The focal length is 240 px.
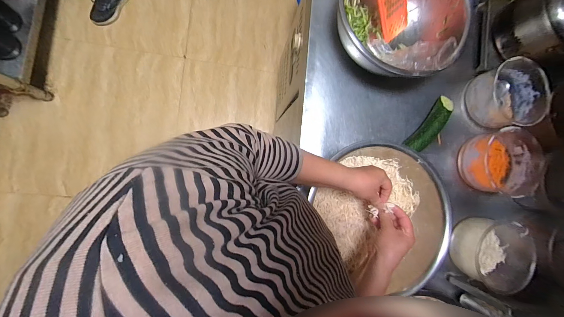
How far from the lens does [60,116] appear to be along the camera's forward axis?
3.998 feet

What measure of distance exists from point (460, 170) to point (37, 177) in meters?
1.814

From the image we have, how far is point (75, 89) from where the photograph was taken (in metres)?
1.235

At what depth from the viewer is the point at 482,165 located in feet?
2.045

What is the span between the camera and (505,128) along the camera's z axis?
624 millimetres

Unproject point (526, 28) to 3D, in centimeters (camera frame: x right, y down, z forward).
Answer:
(60.9, -32.6, 59.4)

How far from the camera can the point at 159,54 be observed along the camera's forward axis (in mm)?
1316

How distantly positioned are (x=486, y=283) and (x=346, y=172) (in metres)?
0.504

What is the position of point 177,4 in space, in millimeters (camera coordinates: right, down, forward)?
(-585, -868, 1337)

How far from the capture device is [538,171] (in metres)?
0.639

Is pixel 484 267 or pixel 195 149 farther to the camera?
pixel 484 267

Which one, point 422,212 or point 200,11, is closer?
point 422,212

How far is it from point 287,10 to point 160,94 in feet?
2.904

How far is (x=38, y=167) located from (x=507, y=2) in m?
1.992

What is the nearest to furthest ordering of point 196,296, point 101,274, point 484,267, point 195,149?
point 101,274 → point 196,296 → point 195,149 → point 484,267

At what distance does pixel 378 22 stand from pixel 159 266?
750 mm

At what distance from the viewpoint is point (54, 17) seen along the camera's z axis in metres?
1.226

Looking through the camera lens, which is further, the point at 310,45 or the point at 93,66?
the point at 93,66

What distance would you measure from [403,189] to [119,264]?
62.1 centimetres

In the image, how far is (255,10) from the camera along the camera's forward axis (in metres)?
1.406

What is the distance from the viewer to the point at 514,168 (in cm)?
67.0

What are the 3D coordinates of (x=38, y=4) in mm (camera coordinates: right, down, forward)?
(-1126, -712, 1100)

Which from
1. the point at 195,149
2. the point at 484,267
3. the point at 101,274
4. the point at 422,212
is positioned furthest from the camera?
the point at 484,267
